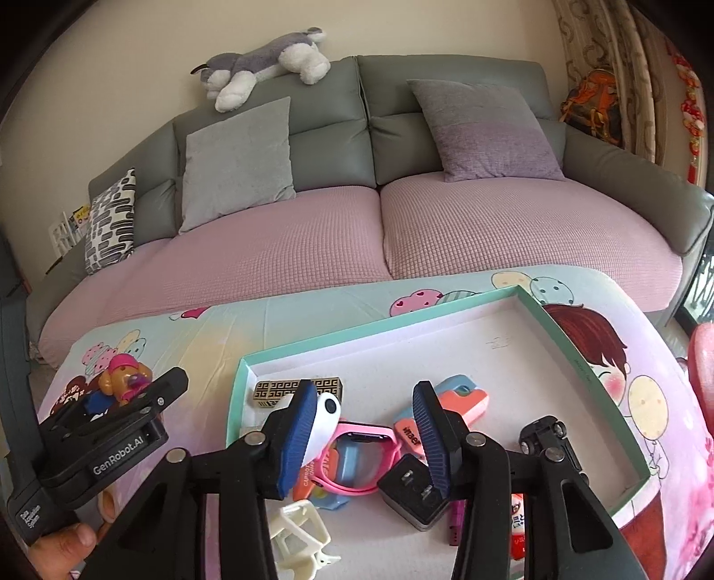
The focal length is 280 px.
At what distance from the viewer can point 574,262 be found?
13.90 inches

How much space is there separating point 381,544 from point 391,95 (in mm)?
1061

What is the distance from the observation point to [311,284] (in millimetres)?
403

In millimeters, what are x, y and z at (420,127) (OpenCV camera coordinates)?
(180, -582, 694)

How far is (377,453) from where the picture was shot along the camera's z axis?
6.98 inches

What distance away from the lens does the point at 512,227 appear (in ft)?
1.32

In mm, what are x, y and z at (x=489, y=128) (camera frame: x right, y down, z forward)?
(353, -518, 569)

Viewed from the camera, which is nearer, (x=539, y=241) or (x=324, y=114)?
(x=539, y=241)

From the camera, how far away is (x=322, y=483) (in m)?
0.14

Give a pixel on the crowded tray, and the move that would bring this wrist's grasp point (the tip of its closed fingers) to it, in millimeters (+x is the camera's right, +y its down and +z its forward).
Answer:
[577, 360], offset (180, 2, 47)

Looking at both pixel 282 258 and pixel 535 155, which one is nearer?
pixel 282 258

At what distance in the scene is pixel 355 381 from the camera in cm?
23.7

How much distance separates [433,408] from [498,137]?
791 mm

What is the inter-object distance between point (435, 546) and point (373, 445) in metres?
0.09

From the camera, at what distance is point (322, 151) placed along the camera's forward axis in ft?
2.46

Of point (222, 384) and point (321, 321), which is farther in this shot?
point (321, 321)

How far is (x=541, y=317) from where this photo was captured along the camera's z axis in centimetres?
22.1

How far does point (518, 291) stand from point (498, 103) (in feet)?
2.40
